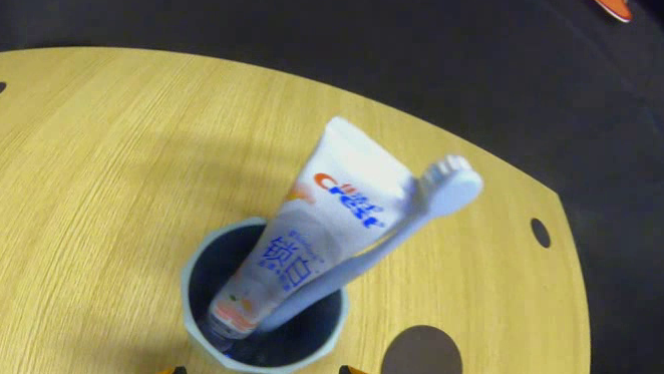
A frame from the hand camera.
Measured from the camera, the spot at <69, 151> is 25.1 cm away.
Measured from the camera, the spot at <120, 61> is 35.9 cm away.
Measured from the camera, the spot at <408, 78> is 41.1 cm away.
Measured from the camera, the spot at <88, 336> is 16.3 cm away.
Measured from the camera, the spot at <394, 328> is 26.4 cm away.
